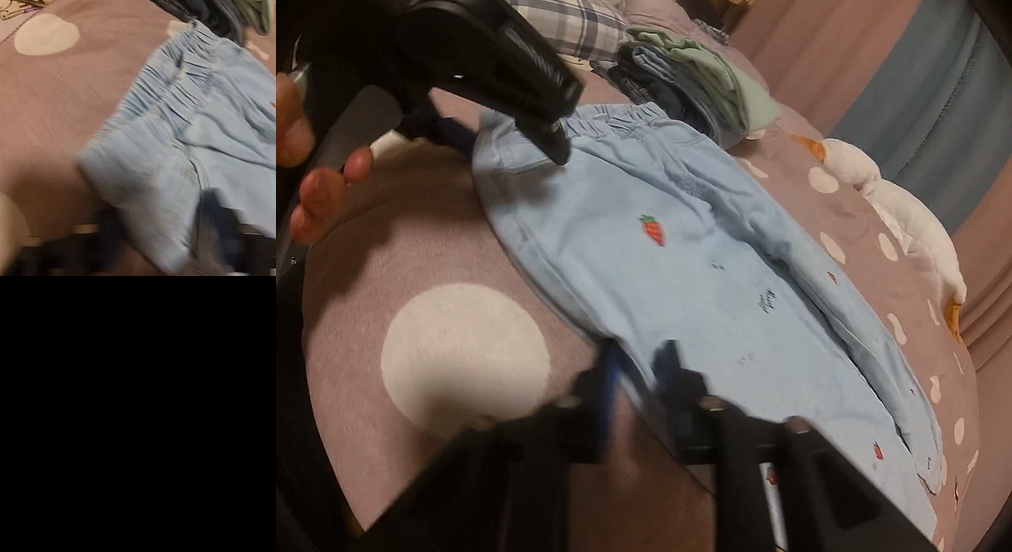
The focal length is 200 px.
Give me the range from the camera to the spot at pixel (248,141). (in millimeters) Just the number.
174
Going by depth from the camera, is the spot at pixel (137,8) the nearer one relative to the spot at pixel (166,237)? True or false?
false
Okay, how far behind the spot at pixel (67,196) does the spot at pixel (243,115) sit (millimeters)? Just the number.
81
What is the distance between the camera and the spot at pixel (247,71) (millimeters)? Just the number.
234
Depth reading at the spot at pixel (104,179) (millimeters)? Just the number.
119
How far is the spot at pixel (166,237) located from the spot at pixel (247,71) (millimeters)? Just the number.
244
